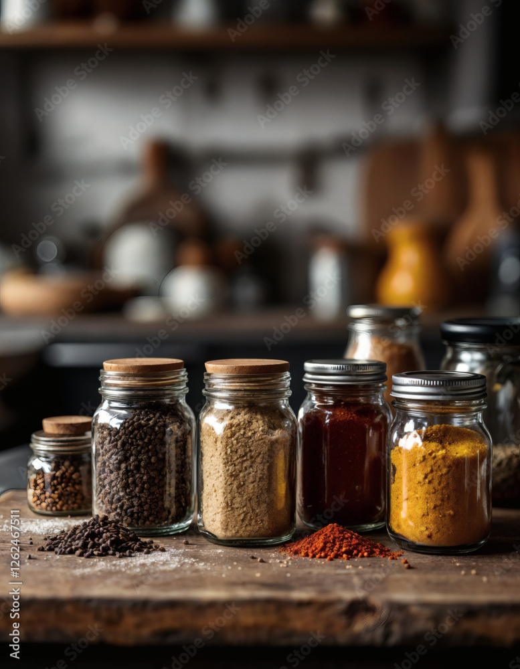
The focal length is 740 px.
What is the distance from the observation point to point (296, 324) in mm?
2287

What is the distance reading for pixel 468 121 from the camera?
9.05 feet

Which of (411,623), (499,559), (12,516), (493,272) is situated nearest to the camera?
(411,623)

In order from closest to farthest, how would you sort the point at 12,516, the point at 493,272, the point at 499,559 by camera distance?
the point at 499,559, the point at 12,516, the point at 493,272

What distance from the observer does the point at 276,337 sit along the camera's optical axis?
2.20 metres

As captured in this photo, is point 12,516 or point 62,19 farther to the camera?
point 62,19

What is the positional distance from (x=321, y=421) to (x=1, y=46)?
8.32 ft

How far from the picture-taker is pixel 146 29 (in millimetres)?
2684

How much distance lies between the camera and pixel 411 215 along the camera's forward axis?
294cm

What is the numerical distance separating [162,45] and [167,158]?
43cm

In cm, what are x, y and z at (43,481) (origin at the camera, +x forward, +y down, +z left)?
(94, 19, 28)

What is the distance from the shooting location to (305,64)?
9.71 ft

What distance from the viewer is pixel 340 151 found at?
3021 mm

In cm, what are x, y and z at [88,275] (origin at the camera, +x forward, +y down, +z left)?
(267, -21, 62)

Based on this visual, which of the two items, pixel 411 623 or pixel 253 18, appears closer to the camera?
pixel 411 623

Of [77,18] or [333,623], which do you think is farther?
[77,18]

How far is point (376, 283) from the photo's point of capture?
2.92m

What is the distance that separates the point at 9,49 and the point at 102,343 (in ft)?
4.73

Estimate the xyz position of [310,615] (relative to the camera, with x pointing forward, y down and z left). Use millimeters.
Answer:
(631, 239, -43)

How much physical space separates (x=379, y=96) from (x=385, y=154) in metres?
0.26

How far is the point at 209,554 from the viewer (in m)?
0.77

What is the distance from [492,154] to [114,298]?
1549 mm

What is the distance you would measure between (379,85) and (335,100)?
18 cm
